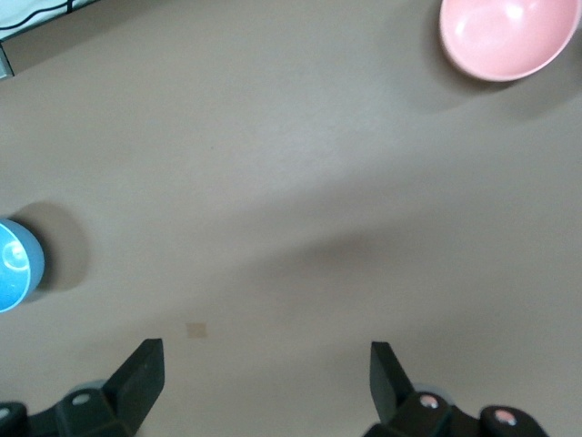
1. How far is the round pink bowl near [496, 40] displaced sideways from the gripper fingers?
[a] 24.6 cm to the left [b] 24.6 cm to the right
b
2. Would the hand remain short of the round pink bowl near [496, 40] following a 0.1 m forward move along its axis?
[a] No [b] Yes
b
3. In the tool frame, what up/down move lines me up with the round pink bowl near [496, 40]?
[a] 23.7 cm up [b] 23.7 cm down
a
